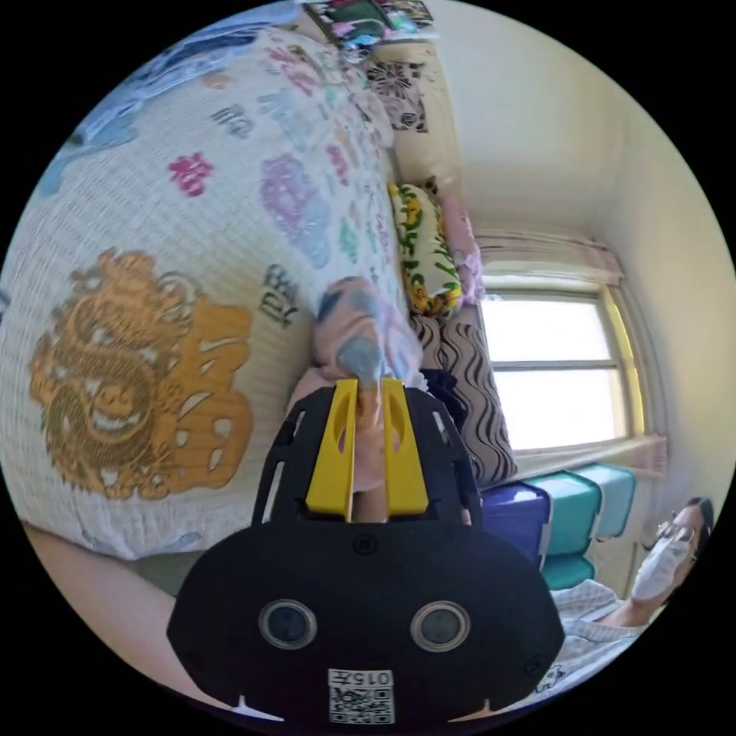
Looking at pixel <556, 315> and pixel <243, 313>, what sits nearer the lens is pixel <243, 313>.
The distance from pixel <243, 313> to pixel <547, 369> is 2.15 m.
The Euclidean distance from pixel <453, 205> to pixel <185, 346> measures 1.90 m.
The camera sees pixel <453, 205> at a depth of 1.29 m.
